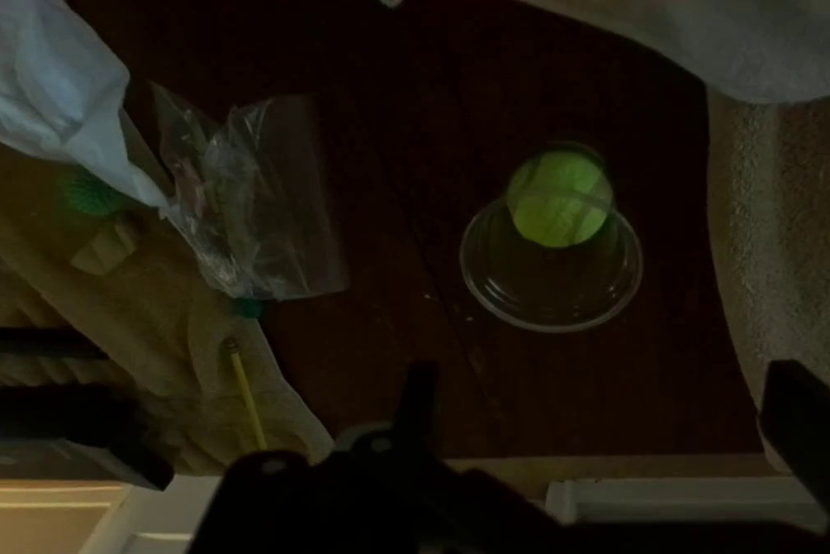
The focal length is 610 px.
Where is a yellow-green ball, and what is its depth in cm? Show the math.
Position in the image: (561, 201)
Endpoints: (511, 217), (608, 180)
Span in pixels = sqrt((608 - 511)^2 + (217 - 180)^2) = 104 px
Real span: about 5.9 cm
Depth = focal length * real span / span in pixels = 610 * 5.9 / 104 = 34.6 cm
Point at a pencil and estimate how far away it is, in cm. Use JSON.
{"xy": [247, 397], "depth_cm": 59.9}
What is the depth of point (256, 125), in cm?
38.5
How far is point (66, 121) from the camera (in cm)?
37.6
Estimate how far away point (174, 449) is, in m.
0.660
